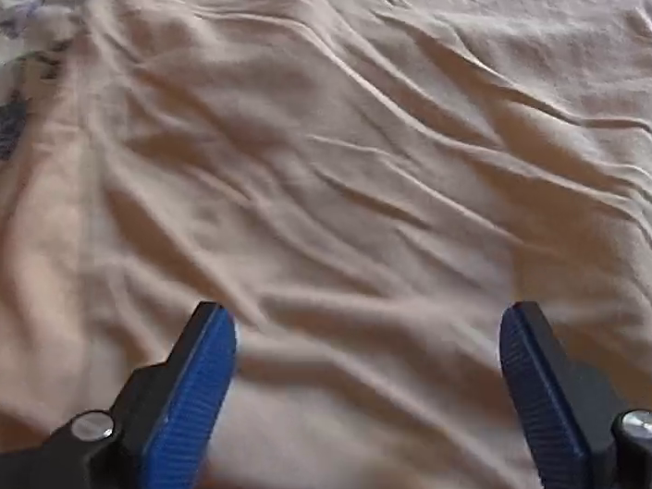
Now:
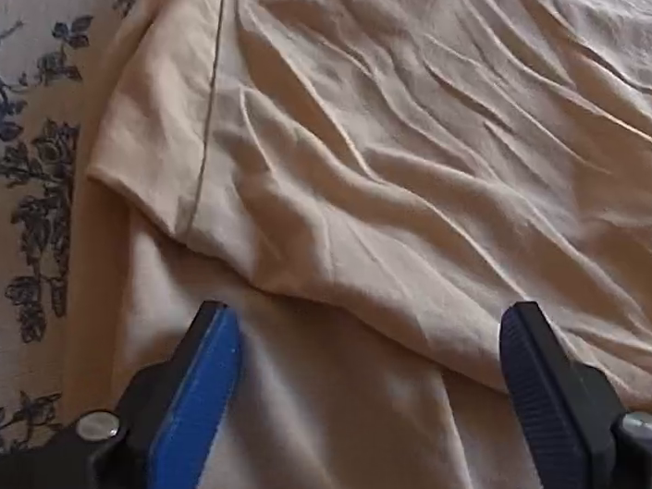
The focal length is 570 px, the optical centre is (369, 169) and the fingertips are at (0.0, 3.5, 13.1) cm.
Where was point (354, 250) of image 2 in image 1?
[251, 433]
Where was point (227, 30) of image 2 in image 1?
[95, 192]
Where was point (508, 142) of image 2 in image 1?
[425, 244]
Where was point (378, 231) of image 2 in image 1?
[281, 398]
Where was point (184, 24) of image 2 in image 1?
[44, 202]
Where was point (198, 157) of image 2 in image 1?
[78, 356]
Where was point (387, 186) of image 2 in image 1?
[286, 340]
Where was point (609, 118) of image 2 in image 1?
[547, 178]
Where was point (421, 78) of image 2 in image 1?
[313, 190]
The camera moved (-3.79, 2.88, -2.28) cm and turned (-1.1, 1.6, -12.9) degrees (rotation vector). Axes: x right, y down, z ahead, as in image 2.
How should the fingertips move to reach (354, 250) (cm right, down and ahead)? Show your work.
Same point in image 1: (251, 433)
Lens distortion: too large to triangulate
Depth ≈ 13.9 cm
Right of the camera = (x - centre x) × depth / focal length = (354 - 369) × 13.9 / 570 = -0.4 cm
Down from the camera = (y - centre y) × depth / focal length = (250 - 169) × 13.9 / 570 = 2.0 cm
Offset = (right, down, depth) - fingertips = (-0.4, 2.0, 13.9) - (0.0, 3.5, 13.1) = (-0.4, -1.5, 0.8) cm
Would the fingertips close on that exact spot? maybe
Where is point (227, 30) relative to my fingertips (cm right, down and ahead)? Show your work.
Same point in image 1: (95, 192)
Lens distortion: too large to triangulate
Depth ≈ 17.0 cm
Right of the camera ≈ -4.4 cm
Down from the camera ≈ -4.3 cm
Offset = (right, down, depth) - fingertips = (-4.4, -4.3, 17.0) - (0.0, 3.5, 13.1) = (-4.4, -7.8, 3.9) cm
Would the fingertips close on that exact spot? no
